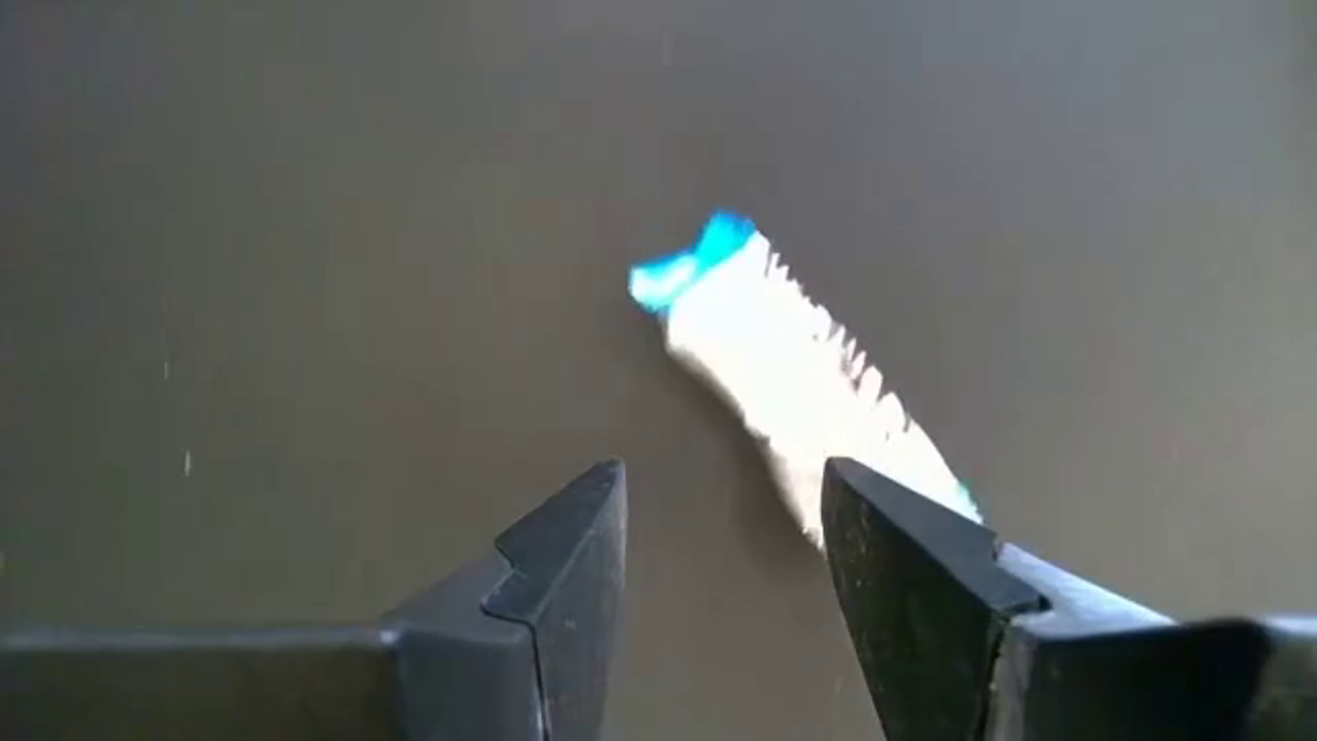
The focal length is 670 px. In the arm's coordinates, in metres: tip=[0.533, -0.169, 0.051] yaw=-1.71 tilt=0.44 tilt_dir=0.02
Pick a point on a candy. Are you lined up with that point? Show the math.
Candy: at (793, 371)
Going straight down, the gripper lands at: (732, 465)
Error right in the picture ≈ 0.013 m
Error up in the picture ≈ 0.021 m
Picture right, in the arm's axes = (cos(yaw), sin(yaw)) = (cos(-1.71), sin(-1.71)) = (-0.139, -0.990)
Picture up, in the arm's axes = (-sin(yaw), cos(yaw)) = (0.990, -0.139)
Move = error right × picture right + error up × picture up = 0.013 × (-0.139, -0.990) + 0.021 × (0.990, -0.139) = (0.019, -0.016) m
New position = tip + move = (0.533, -0.169) + (0.019, -0.016) = (0.552, -0.185) m
Length of the move = √(0.019² + (-0.016)²) = 0.025 m
Lined up (within 0.02 m)? 0.025 ≥ 0.02, so no
